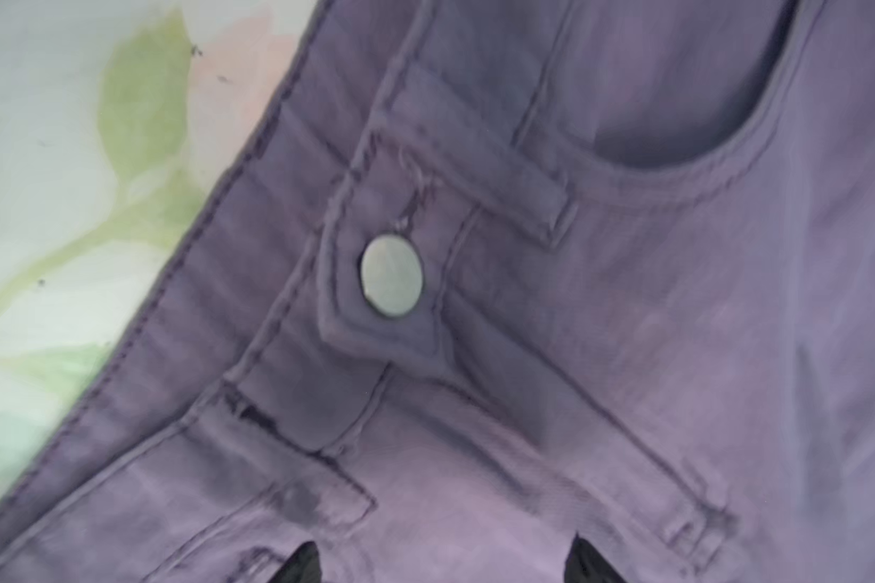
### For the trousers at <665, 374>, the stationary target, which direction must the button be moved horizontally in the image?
Right.

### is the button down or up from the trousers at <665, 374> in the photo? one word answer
Up.

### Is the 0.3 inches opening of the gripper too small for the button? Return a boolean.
True

